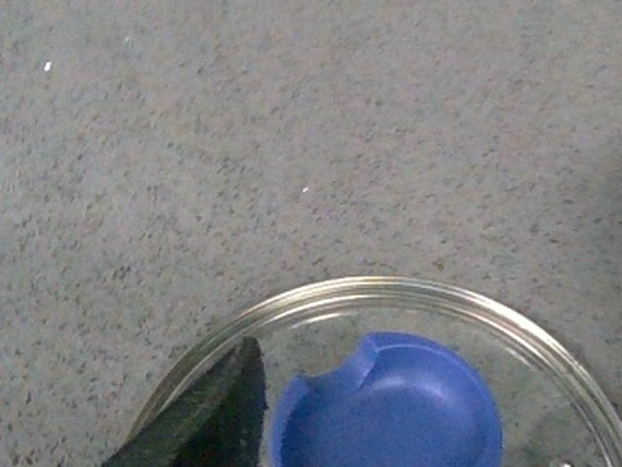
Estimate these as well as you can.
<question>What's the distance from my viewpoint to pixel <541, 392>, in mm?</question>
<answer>252</answer>
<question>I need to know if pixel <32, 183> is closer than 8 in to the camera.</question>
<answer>No</answer>
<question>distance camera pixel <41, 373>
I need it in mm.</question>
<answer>270</answer>
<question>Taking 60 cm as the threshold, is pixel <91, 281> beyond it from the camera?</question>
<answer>No</answer>
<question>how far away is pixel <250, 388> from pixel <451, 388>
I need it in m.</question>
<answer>0.11</answer>
